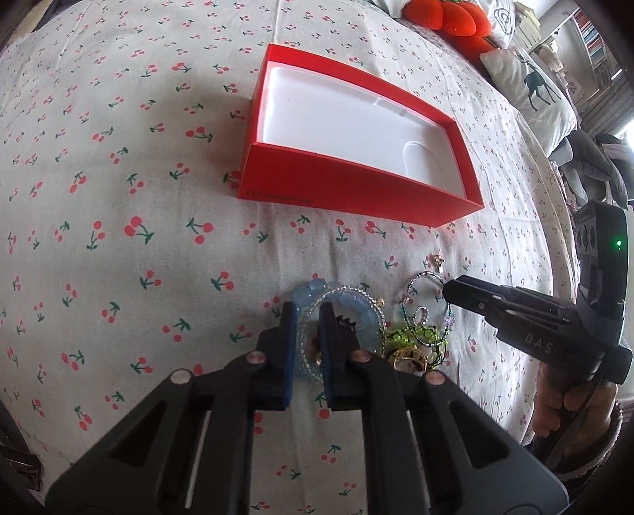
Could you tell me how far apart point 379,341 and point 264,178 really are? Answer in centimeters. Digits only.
12.1
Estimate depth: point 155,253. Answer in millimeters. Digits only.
111
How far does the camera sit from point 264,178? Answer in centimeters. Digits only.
12.1
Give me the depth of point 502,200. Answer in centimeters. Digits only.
27.0
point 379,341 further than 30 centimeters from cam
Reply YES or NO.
NO
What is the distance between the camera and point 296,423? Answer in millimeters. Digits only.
115
